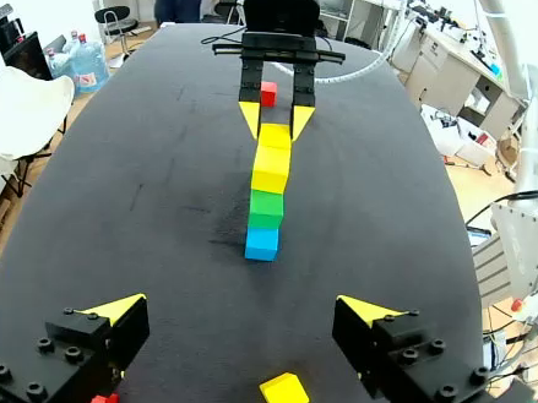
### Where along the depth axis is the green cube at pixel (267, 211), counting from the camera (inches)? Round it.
It's about 9 inches away.

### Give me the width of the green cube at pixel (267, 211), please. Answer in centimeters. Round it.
Around 3 centimeters, I'd say.

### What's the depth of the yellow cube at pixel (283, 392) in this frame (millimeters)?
About 173 millimeters.

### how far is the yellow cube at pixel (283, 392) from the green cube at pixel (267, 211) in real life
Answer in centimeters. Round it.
It's about 16 centimeters.

